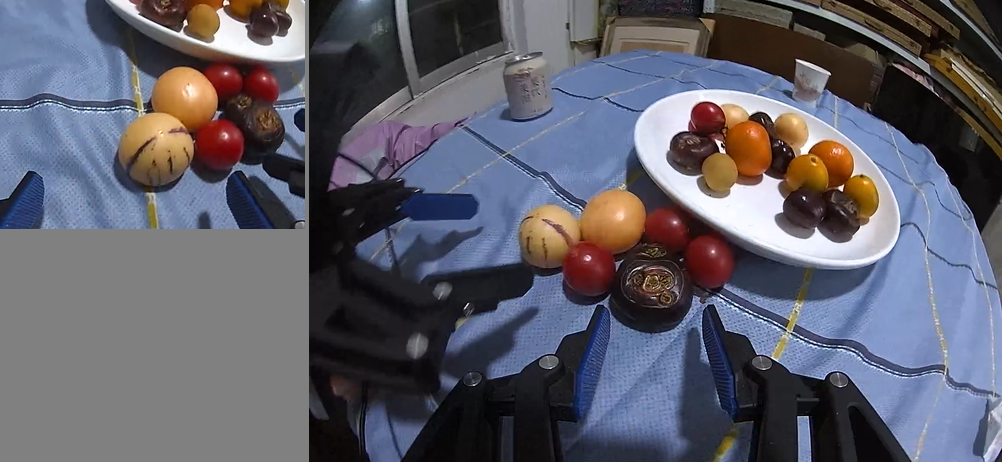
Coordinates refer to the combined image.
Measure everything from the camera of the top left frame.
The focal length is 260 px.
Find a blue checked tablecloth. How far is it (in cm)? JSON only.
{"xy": [11, 82], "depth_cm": 18.5}
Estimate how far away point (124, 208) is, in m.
0.135
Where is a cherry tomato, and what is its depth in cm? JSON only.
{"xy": [219, 144], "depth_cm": 13.7}
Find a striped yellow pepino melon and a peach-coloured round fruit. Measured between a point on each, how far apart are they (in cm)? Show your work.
Striped yellow pepino melon: pixel (156, 150), depth ~ 12.7 cm
Peach-coloured round fruit: pixel (185, 98), depth ~ 15.5 cm
Gap in the image plane ~ 3.3 cm
Depth gap = 15.5 - 12.7 = 2.8 cm
Distance = sqrt(gap in the image plane**2 + depth gap**2) = sqrt(3.3**2 + 2.8**2) = 4.3 cm
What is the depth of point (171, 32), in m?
0.174
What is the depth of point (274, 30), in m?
0.221
